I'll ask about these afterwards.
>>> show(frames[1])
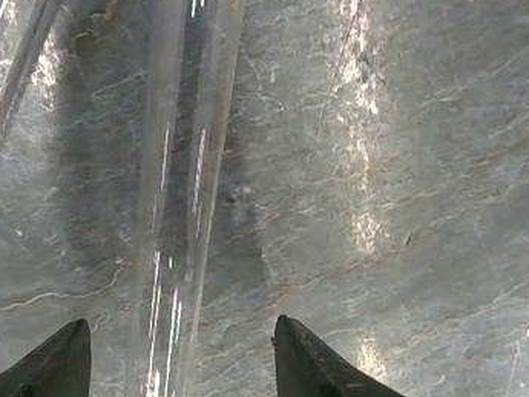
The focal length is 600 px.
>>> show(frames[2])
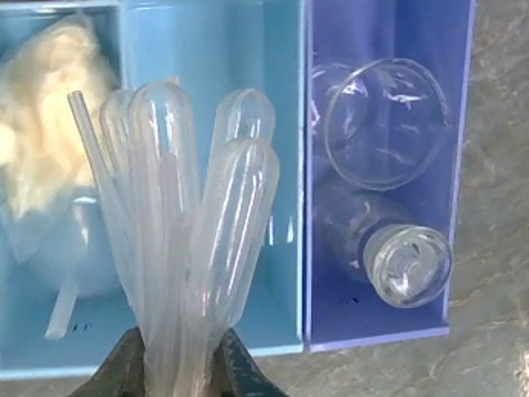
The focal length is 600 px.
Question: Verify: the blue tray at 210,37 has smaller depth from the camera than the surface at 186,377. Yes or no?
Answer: no

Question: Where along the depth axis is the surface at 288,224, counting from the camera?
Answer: 29.7 cm

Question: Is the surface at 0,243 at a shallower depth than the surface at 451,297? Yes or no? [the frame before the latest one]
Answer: yes

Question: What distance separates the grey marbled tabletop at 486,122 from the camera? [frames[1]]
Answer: 15.0 cm

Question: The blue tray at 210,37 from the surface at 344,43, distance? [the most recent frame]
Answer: 7.2 cm

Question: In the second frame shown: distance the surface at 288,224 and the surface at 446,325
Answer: 9.7 cm

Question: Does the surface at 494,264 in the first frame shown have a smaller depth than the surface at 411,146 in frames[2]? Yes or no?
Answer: yes

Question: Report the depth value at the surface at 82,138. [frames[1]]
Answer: 13.8 cm

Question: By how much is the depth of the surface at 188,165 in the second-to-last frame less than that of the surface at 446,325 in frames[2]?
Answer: 16.9 cm

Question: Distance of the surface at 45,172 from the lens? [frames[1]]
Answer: 14.0 cm

